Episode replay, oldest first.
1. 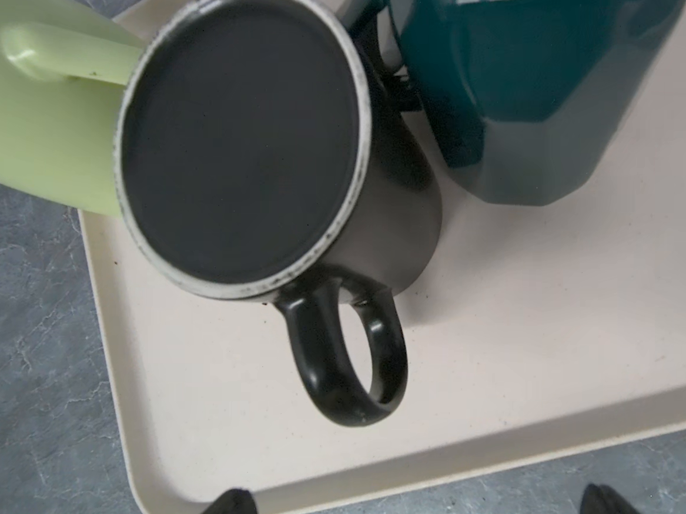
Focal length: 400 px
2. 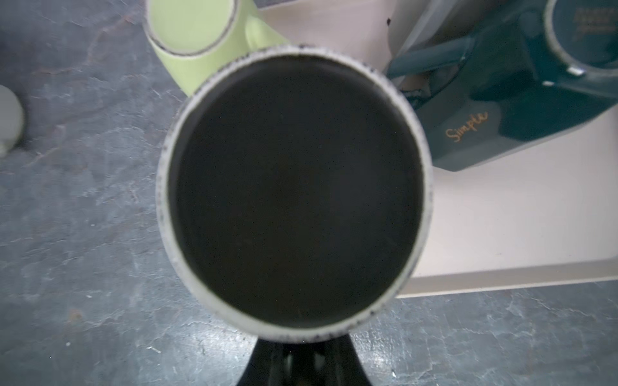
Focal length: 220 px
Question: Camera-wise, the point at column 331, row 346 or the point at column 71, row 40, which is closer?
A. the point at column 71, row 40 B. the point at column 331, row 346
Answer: B

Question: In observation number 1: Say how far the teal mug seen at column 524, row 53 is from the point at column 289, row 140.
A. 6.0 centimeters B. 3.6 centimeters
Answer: A

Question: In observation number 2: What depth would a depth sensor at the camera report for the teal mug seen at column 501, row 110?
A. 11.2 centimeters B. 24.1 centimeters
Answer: A

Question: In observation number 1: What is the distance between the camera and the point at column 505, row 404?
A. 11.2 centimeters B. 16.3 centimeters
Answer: B

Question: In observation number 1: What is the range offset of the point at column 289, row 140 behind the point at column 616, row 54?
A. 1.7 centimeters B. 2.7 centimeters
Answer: B

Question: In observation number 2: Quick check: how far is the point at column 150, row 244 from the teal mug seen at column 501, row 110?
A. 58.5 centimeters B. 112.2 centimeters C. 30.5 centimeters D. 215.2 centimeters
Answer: C

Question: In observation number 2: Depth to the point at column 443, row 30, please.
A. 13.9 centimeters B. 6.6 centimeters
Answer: A

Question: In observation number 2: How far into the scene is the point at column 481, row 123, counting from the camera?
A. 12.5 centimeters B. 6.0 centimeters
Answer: A

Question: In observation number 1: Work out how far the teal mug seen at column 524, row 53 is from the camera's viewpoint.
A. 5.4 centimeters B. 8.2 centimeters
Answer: B

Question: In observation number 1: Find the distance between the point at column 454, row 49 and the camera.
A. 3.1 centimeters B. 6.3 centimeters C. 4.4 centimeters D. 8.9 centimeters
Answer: D

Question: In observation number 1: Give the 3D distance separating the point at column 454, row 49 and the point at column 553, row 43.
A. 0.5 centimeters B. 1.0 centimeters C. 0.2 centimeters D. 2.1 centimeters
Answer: D

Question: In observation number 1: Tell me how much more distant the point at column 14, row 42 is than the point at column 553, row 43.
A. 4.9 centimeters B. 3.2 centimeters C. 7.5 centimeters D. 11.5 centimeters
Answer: C

